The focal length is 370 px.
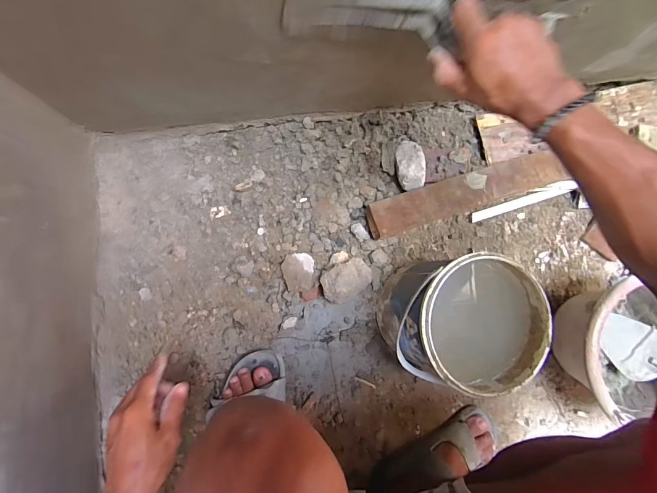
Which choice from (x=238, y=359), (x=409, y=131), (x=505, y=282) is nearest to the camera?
(x=505, y=282)

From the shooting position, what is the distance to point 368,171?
0.636 m

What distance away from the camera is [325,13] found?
358 millimetres

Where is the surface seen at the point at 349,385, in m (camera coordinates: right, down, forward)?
(0.035, 0.240, 0.642)

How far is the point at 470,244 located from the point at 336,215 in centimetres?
25.4

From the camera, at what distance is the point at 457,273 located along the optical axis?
58.8 centimetres

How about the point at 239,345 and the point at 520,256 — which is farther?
the point at 520,256

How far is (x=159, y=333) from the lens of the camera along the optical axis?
0.590 m

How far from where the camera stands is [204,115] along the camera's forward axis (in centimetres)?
53.4

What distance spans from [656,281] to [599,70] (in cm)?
45.2

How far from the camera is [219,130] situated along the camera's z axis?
59.3cm

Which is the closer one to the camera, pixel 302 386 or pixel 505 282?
pixel 505 282

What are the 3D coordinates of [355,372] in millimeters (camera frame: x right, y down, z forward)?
(46, 220, 645)

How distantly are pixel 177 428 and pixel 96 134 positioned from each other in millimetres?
429

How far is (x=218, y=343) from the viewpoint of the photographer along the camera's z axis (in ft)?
1.952

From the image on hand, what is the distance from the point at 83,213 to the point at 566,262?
2.670ft

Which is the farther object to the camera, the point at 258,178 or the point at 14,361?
the point at 258,178

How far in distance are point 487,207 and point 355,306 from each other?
319 mm

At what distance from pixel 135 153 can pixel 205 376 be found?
372mm

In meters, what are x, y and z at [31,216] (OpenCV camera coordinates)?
(-0.331, -0.033, 0.396)

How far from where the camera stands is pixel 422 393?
0.649 m

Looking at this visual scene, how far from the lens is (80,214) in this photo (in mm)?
500

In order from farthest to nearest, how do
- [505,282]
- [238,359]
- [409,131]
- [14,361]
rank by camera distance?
1. [409,131]
2. [238,359]
3. [505,282]
4. [14,361]
